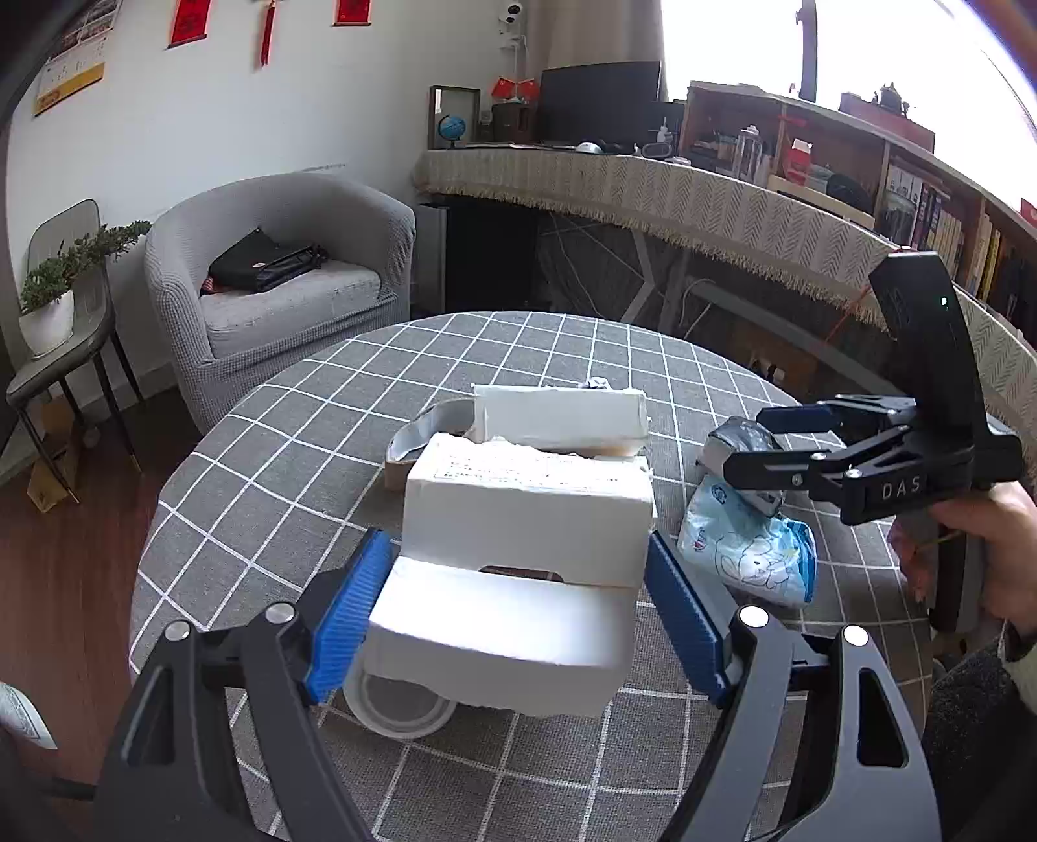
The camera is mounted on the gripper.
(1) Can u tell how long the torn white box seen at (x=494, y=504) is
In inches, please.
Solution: roughly 2.9in
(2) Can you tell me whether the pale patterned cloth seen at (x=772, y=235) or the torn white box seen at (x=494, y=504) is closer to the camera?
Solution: the torn white box
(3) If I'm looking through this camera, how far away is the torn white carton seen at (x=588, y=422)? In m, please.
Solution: roughly 0.161m
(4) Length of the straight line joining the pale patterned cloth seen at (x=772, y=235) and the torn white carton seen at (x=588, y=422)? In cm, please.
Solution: roughly 73.2cm
